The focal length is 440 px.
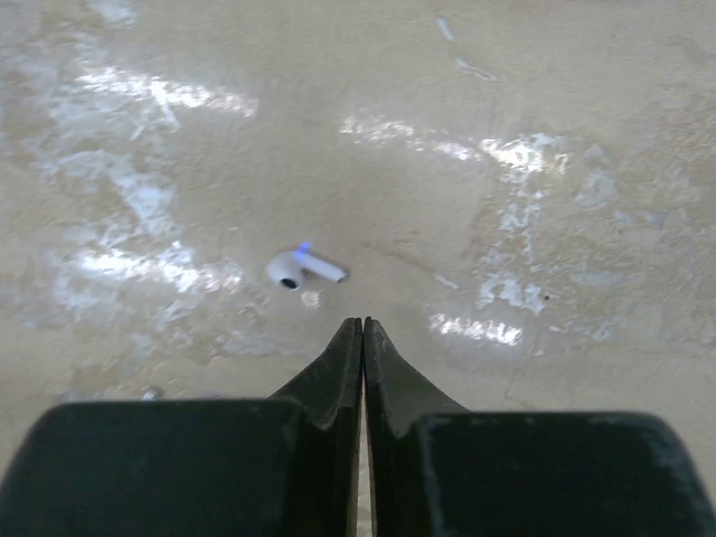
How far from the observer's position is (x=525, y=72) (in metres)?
0.17

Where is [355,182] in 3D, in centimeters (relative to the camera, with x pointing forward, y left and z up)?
(18.0, 0.5, 3.8)

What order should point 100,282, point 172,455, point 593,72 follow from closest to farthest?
point 172,455, point 593,72, point 100,282

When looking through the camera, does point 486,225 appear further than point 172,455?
Yes

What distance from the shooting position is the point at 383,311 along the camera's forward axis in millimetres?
192

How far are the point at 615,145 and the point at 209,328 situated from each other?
0.19 meters

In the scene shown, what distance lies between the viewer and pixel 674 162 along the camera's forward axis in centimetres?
17.6

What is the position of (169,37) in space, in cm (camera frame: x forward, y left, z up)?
(16.8, 7.6, 9.2)

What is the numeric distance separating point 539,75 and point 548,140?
2.5cm

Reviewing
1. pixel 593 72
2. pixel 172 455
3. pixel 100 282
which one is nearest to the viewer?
pixel 172 455

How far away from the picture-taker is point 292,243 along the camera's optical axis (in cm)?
18.6

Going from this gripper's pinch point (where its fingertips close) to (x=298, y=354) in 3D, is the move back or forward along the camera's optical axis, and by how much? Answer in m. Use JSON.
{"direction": "forward", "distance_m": 0.047}

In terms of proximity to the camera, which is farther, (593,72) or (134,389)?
(134,389)

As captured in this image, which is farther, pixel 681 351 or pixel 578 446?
pixel 681 351

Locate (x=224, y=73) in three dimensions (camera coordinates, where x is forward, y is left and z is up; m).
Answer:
(0.171, 0.056, 0.079)

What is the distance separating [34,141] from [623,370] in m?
0.27

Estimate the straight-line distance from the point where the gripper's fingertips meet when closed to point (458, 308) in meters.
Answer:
0.06

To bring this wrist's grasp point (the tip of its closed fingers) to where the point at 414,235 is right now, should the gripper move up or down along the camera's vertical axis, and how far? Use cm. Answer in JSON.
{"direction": "up", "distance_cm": 3.4}

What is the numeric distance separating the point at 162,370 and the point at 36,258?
7.2 cm

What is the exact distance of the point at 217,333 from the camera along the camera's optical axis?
0.20 m

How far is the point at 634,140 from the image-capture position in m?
0.17

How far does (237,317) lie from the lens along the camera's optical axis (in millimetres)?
193

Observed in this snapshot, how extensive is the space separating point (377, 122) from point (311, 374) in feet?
0.38

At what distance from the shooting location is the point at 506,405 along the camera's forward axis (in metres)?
0.20

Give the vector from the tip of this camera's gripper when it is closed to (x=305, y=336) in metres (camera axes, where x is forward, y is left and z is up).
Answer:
(0.045, 0.025, -0.009)

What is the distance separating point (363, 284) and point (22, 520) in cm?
16.2

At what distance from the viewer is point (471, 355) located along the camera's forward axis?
196 millimetres
